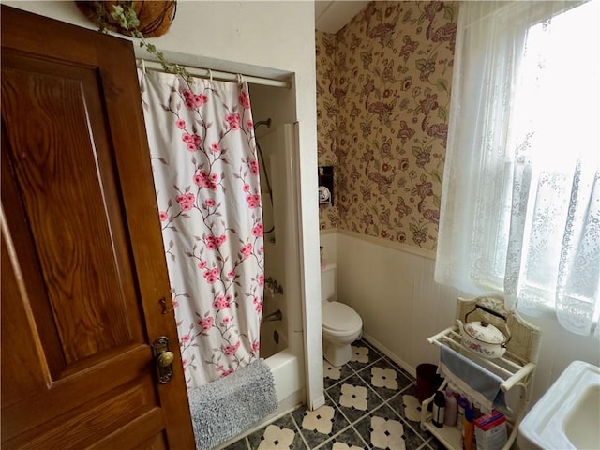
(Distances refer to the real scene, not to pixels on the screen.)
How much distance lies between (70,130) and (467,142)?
1633 mm

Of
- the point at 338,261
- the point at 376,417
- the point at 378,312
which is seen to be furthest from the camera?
the point at 338,261

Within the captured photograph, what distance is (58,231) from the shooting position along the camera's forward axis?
635 mm

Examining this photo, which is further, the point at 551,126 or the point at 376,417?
the point at 376,417

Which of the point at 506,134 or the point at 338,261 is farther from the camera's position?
the point at 338,261

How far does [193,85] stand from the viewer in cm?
102

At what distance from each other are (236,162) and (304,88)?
53 cm

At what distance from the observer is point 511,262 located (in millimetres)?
1118

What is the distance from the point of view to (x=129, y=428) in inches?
30.9

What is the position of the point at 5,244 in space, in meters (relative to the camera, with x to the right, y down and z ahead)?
(-0.70, 0.05, 0.56)

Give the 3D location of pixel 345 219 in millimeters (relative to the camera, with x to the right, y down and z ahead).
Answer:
(446, -51, 2324)

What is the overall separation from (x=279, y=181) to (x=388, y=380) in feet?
5.47

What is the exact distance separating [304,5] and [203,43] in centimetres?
57

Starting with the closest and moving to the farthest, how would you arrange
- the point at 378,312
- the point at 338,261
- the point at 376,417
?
1. the point at 376,417
2. the point at 378,312
3. the point at 338,261

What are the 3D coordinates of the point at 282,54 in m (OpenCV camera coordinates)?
(-0.08, -0.82, 1.15)

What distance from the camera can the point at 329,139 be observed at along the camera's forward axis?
2.28m

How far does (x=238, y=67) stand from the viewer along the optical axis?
1100 millimetres

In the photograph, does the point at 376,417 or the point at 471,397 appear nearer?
the point at 471,397

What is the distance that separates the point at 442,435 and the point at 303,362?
0.86 metres

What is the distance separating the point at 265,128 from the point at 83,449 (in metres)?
1.61

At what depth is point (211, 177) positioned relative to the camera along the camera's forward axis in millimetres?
1113

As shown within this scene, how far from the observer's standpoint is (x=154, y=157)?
100 cm

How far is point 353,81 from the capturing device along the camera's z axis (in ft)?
6.66
